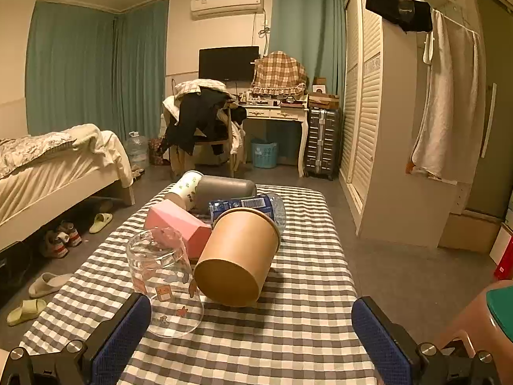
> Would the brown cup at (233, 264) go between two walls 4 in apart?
yes
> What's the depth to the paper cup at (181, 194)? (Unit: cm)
about 42.7 cm
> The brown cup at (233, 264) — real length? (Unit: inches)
about 4.6 in
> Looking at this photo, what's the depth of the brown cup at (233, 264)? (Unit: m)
about 0.225 m
